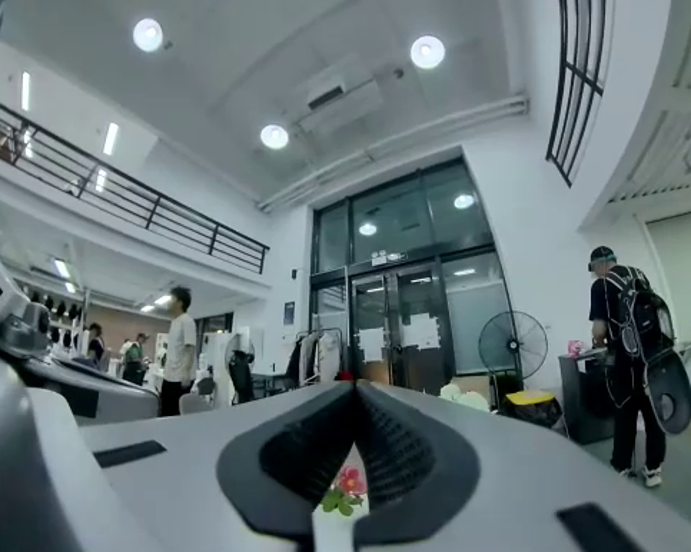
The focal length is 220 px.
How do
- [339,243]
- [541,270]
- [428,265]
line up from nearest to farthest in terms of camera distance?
[541,270] < [428,265] < [339,243]

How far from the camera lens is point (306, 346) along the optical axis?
143.78 inches

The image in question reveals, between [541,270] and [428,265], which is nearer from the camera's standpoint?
[541,270]

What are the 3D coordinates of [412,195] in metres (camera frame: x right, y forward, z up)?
(1.361, 4.160, 1.657)

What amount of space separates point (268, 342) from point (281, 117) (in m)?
4.984

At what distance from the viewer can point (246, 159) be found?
5109 millimetres

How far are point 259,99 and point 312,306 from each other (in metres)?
4.614

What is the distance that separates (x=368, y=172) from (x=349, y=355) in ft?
12.291

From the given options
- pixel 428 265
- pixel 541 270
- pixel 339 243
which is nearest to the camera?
pixel 541 270

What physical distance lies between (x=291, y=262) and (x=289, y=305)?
1000mm

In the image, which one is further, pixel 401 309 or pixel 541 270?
pixel 401 309

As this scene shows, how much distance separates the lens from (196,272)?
12.036ft

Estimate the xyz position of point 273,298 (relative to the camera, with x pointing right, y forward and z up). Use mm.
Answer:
(-1640, 4858, -507)

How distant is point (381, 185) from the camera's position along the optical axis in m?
4.622

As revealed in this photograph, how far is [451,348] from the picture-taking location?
9.560ft

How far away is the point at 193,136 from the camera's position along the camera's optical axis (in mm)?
3990

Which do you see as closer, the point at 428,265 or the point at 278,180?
the point at 428,265

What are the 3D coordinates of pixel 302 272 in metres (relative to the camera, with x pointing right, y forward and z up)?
(-0.922, 4.629, 0.075)

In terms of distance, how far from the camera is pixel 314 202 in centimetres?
513.1

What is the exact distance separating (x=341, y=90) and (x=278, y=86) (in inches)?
65.19

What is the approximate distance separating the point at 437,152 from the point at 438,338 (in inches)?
136.18

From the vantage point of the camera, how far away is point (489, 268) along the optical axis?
2.977m

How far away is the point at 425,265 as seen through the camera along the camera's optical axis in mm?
3530
